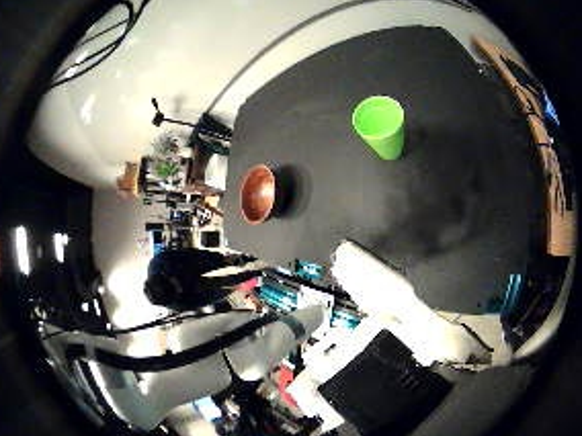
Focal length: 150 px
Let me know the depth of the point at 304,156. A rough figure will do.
Roughly 47 cm.
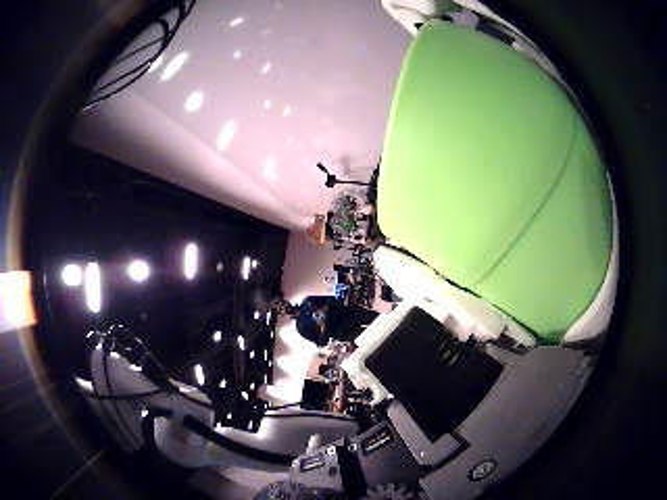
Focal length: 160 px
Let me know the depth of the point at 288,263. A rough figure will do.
Roughly 684 cm.
